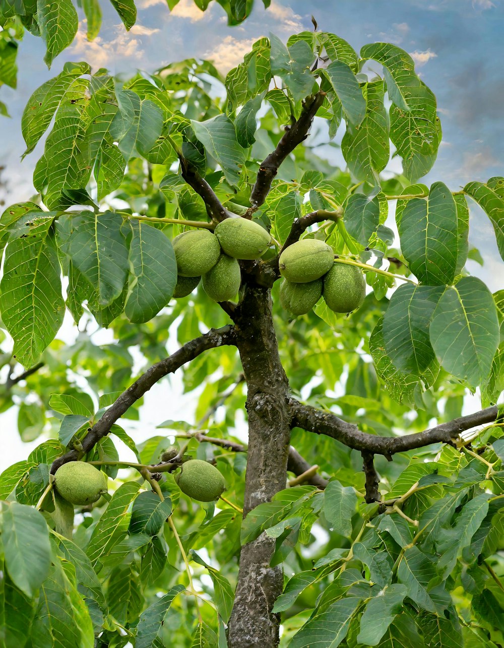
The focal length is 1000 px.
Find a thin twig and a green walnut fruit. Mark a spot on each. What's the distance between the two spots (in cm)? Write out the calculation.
Thin twig: at (283, 151), depth ~ 93.0 cm
Green walnut fruit: at (242, 238), depth ~ 86.3 cm
Offset across the image ~ 9.5 cm
Depth offset = 93.0 - 86.3 = 6.7 cm
Total distance = sqrt(offset across the image**2 + depth offset**2) = sqrt(9.5**2 + 6.7**2) = 11.6 cm
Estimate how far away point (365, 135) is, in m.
0.936
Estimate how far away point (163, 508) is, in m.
0.889
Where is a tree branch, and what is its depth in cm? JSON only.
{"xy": [382, 443], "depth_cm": 95.8}
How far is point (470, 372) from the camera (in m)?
0.775
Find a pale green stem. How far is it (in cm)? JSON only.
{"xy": [170, 220], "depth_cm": 84.4}
